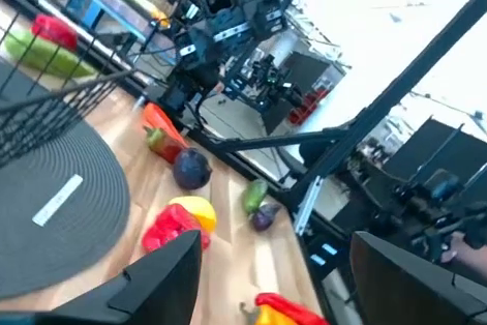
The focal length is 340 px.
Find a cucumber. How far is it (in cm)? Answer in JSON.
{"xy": [62, 66], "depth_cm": 51.4}
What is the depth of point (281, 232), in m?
0.680
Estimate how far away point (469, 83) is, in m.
3.797
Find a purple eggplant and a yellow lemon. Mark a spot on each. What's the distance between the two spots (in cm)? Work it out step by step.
Purple eggplant: at (263, 218), depth ≈ 58.6 cm
Yellow lemon: at (195, 202), depth ≈ 42.2 cm
Gap in the image plane ≈ 9.6 cm
Depth gap = 58.6 - 42.2 = 16.4 cm
Distance = √(gap in the image plane² + depth gap²) = √(9.6² + 16.4²) = 19.0 cm
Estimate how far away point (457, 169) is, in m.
2.823
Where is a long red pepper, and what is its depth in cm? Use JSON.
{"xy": [310, 321], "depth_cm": 41.9}
